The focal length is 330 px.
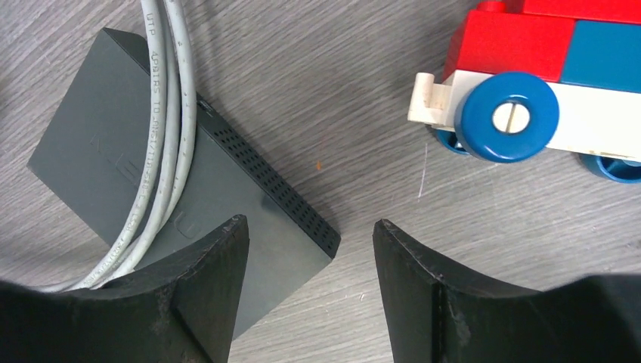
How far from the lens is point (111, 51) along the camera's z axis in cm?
15.3

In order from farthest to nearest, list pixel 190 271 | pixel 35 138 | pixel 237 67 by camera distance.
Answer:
pixel 35 138
pixel 237 67
pixel 190 271

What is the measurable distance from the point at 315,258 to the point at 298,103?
0.078 metres

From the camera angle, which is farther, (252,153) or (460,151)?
(252,153)

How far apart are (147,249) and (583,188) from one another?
217 millimetres

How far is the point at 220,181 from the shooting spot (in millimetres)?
161

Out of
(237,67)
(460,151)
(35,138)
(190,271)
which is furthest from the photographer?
(35,138)

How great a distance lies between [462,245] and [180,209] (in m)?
0.149

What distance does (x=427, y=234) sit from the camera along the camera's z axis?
6.77 inches

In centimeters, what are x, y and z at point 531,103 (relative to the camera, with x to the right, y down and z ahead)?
(6.1, -2.4, 9.2)

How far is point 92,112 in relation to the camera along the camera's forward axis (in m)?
0.165

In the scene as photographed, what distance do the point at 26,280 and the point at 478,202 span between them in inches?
12.81

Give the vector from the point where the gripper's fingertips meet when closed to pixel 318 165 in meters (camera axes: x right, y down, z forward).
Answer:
(0.004, -0.029, 0.025)

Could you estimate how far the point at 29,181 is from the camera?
222mm

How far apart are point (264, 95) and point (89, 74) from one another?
8.6 centimetres

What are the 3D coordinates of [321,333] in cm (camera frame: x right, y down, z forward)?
(0.3, 9.2, 20.4)

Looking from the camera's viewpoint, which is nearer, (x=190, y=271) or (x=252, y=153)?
(x=190, y=271)

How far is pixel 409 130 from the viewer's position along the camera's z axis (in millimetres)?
159

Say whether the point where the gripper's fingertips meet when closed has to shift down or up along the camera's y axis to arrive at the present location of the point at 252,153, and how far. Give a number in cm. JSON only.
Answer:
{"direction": "up", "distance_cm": 3.5}

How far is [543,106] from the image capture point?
0.302 ft

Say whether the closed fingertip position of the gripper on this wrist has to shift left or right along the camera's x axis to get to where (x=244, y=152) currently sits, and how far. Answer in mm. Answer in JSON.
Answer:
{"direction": "left", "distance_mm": 34}

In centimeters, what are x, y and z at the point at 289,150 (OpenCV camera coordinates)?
(-1.5, -1.9, 17.5)

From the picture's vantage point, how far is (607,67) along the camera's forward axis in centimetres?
9.8

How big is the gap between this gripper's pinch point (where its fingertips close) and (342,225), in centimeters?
3.6

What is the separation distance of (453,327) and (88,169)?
19.2 cm

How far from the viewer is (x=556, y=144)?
10.3cm
